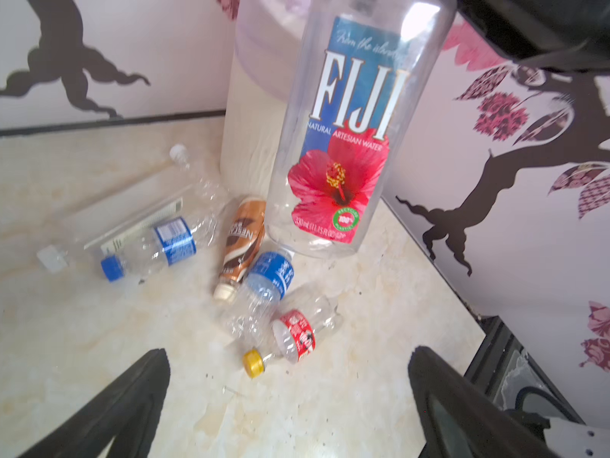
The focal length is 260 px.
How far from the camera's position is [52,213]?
341 millimetres

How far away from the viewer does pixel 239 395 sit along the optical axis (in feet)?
1.130

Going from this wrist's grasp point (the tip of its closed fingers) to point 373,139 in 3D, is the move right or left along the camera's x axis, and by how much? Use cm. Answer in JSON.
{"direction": "right", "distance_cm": 3.6}

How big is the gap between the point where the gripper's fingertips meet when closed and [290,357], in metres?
0.289

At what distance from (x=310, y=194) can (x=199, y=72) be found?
554 millimetres

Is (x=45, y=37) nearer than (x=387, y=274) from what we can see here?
Yes

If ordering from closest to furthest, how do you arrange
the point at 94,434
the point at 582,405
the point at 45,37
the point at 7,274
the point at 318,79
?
the point at 94,434, the point at 318,79, the point at 7,274, the point at 45,37, the point at 582,405

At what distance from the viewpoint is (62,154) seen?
0.384 metres

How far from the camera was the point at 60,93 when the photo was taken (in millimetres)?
397

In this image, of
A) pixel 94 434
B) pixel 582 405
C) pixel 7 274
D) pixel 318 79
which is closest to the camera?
pixel 94 434

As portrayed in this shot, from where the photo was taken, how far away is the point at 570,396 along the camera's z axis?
597 millimetres

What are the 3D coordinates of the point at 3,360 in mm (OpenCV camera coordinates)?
(-328, 134, 260)

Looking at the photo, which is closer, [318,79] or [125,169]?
[318,79]

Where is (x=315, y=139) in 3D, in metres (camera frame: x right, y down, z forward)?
(0.004, -0.038, 0.113)

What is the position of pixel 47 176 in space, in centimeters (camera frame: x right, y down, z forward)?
(-39.5, -7.4, 36.0)

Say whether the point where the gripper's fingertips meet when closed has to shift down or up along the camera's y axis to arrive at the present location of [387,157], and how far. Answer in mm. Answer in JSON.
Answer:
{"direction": "up", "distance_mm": 76}

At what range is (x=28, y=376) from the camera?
0.263 meters

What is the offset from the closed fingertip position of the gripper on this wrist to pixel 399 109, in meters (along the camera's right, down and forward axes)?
(0.045, -0.092, 0.008)

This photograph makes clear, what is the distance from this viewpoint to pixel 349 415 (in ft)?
1.298

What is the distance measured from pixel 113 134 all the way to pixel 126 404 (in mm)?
521

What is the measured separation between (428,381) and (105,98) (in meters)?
0.613

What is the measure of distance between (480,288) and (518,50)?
67.3 centimetres

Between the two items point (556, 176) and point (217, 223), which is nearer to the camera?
point (217, 223)

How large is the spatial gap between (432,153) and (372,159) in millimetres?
607

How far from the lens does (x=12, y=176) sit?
33.9 centimetres

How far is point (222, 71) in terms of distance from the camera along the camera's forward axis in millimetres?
560

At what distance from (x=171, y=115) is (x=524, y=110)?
708mm
